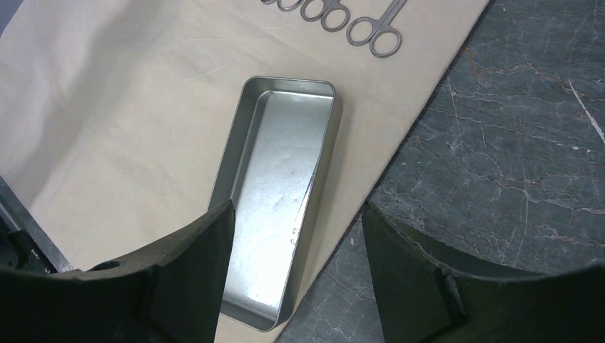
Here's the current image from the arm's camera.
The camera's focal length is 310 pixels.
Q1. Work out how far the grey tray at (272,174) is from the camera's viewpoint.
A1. Around 28.1 cm.

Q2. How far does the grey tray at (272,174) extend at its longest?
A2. Around 21.3 cm.

